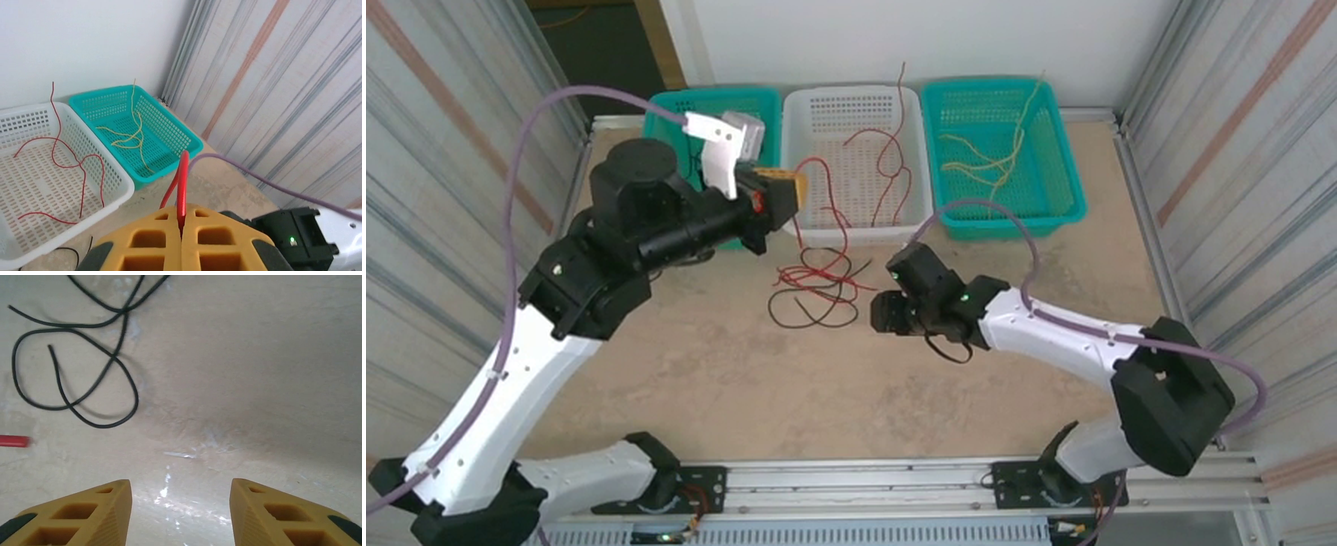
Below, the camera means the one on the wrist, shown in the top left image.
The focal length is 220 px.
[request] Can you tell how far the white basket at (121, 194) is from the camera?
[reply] 0.487 meters
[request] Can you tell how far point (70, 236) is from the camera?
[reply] 0.372 meters
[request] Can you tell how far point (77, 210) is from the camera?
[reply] 0.501 meters
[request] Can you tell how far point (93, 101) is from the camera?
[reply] 0.684 meters
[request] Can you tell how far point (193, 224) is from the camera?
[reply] 0.072 meters
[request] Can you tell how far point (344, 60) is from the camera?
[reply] 0.571 meters
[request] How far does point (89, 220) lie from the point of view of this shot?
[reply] 0.398 meters
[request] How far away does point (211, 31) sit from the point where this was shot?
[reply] 0.791 meters
